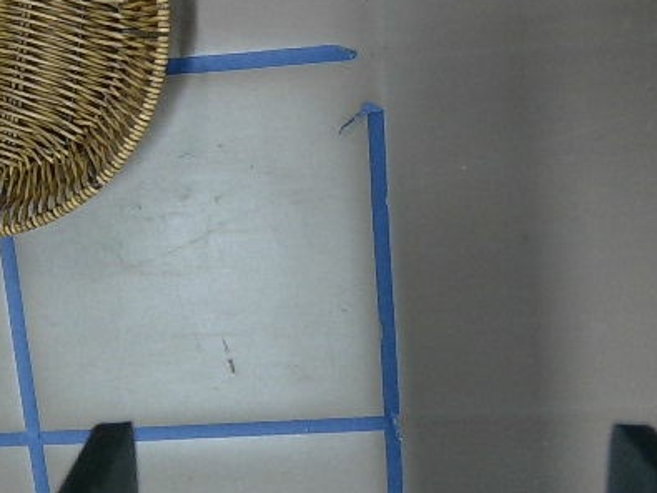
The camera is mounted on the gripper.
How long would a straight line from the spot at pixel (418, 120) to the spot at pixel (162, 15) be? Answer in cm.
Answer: Looks like 16.2 cm.
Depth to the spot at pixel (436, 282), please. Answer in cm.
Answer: I'd estimate 49.2 cm.
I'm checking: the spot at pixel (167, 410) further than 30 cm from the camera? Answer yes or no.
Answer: yes
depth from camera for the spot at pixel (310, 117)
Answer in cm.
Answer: Maybe 46.7 cm.
